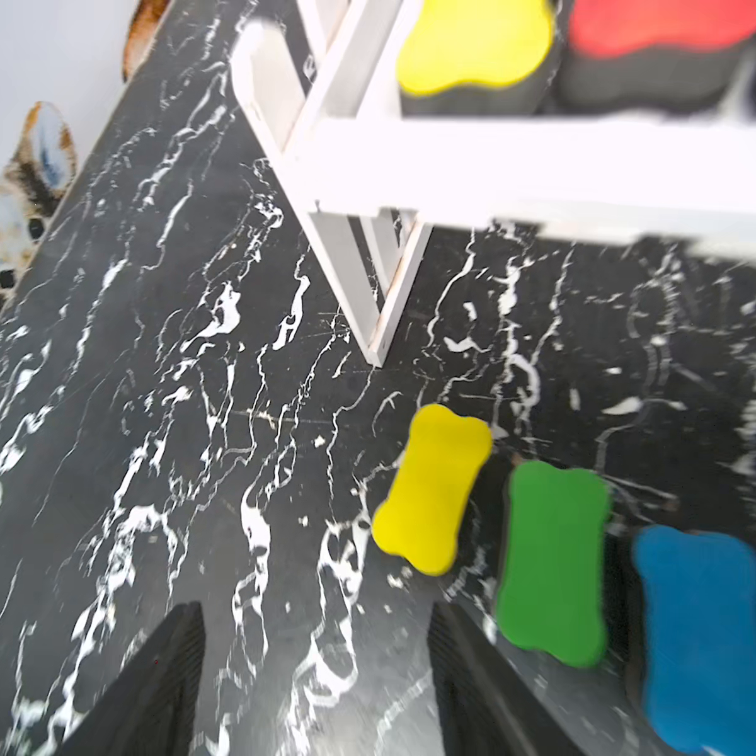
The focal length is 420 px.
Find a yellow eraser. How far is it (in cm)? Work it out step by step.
Position in the image: (431, 488)
Edge pixels: (396, 475), (467, 502)
Size in the image = sqrt((467 - 396)**2 + (502 - 475)**2) = 76 px
Real size ~ 3.5 cm
Distance = focal length * real size / size in the image = 420 * 3.5 / 76 = 19.3 cm
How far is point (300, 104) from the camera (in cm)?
12.2
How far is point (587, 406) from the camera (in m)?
0.212
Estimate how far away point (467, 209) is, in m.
0.111
